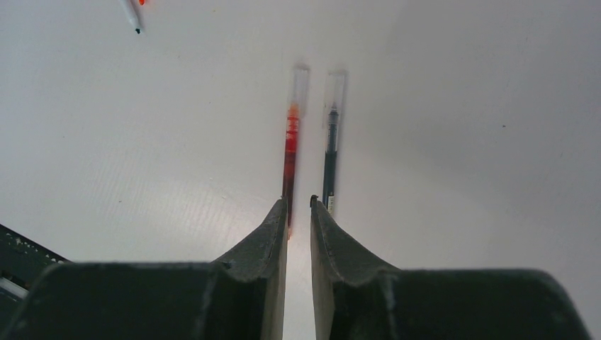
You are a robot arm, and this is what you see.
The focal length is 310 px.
What's the distance from my viewpoint to the black pen at (334, 86)? Report lengths in m.
Somewhere near 0.251 m.
Need the left-right offset of the black pen at (334, 86) wrt the fingertips. Report lengths in m.
I'd say 0.028 m to the right.
Could you estimate how far the red pen at (301, 72) is from the fingertips of the gripper? Report lengths in m.
The red pen at (301, 72) is 0.144 m away.
